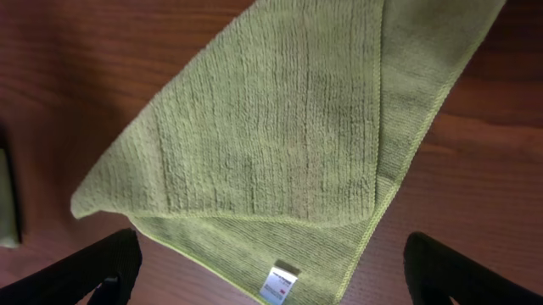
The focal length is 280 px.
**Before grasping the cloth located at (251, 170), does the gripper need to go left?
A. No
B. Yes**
B

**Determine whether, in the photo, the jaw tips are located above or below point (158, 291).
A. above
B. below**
A

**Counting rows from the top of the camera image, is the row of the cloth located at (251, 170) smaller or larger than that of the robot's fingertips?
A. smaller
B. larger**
A

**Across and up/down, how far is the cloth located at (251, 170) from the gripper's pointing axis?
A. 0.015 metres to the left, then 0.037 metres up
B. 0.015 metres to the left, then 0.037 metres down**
B

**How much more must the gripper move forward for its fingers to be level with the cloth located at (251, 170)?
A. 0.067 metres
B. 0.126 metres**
B

